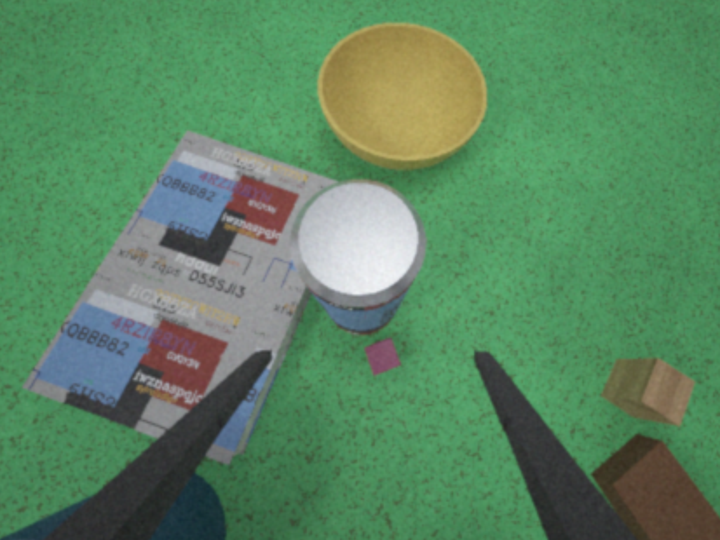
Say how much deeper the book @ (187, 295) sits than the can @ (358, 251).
Roughly 110 mm.
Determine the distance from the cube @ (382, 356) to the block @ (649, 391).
Roughly 166 mm.
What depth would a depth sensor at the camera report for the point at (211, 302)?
Roughly 241 mm.
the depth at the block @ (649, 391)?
Roughly 205 mm.
